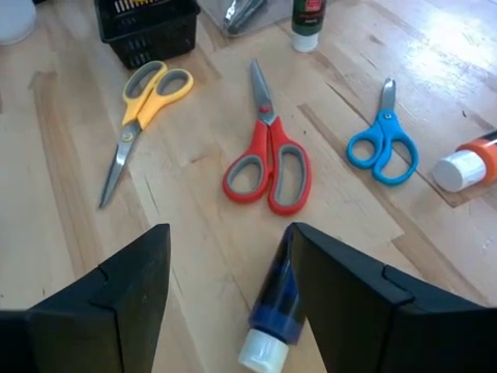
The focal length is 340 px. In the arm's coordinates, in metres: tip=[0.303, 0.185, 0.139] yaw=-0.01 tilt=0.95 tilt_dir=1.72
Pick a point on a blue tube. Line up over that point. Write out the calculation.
Blue tube: pixel (279, 302)
Where the gripper would land: (264, 318)
Error right in the image ≈ 0.010 m
Error up in the image ≈ 0.009 m
Image right, in the arm's axes = (cos(yaw), sin(yaw)) = (cos(-0.01), sin(-0.01)) = (1.000, -0.010)
Image up, in the arm's axes = (-sin(yaw), cos(yaw)) = (0.010, 1.000)
Move = error right · image right + error up · image up = 0.010 · (1.000, -0.010) + 0.009 · (0.010, 1.000) = (0.010, 0.009) m
Goal = tip + move = (0.303, 0.185) + (0.010, 0.009) = (0.313, 0.194) m
Distance to move = √(0.010² + 0.009²) = 0.013 m
Lined up to begin with (within 0.02 m)? 0.013 < 0.02, so yes
